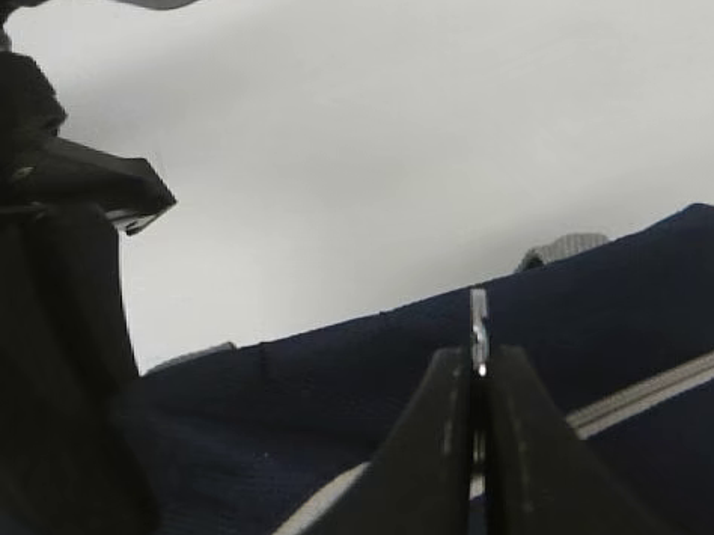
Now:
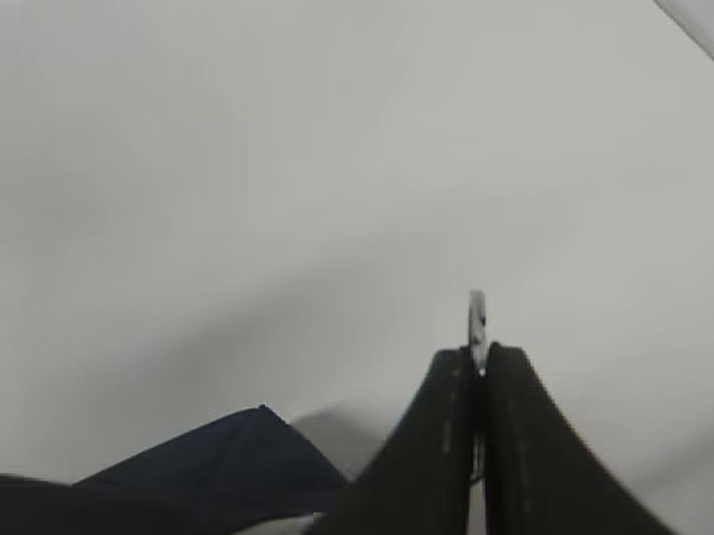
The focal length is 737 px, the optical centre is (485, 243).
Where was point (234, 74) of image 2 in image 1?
[487, 86]
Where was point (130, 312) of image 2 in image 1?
[430, 261]
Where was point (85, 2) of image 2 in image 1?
[351, 17]
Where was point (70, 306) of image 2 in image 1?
[380, 253]
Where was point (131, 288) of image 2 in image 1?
[428, 244]
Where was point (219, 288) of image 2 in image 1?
[499, 249]
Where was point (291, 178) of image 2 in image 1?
[546, 170]
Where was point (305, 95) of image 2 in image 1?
[548, 107]
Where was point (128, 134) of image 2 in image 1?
[407, 126]
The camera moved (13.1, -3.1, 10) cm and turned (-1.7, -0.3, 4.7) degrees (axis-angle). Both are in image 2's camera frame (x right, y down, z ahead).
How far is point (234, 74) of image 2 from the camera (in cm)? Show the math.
Same point in image 1: (487, 86)
Lens distortion: small
Corrected for the turn = (487, 86) rotated by (1.7, 0.3, -4.7) degrees = (477, 63)
Disparity in x = 477 - 234 = 243 px
Pixels from centre = 477 - 485 = -8 px
Depth = (focal length * move right - pixels from centre * move ahead) / disparity = (737 * 13.1 - (-8) * 10) / 243 = (9654.7 - (-80)) / 243 = 9734.7 / 243 = 40.1 cm
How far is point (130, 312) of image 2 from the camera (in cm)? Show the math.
Same point in image 1: (430, 261)
Lens distortion: small
Corrected for the turn = (430, 261) rotated by (1.7, 0.3, -4.7) degrees = (435, 243)
Disparity in x = 435 - 130 = 305 px
Pixels from centre = 435 - 485 = -50 px
Depth = (focal length * move right - pixels from centre * move ahead) / disparity = (737 * 13.1 - (-50) * 10) / 305 = (9654.7 - (-500)) / 305 = 10154.7 / 305 = 33.3 cm
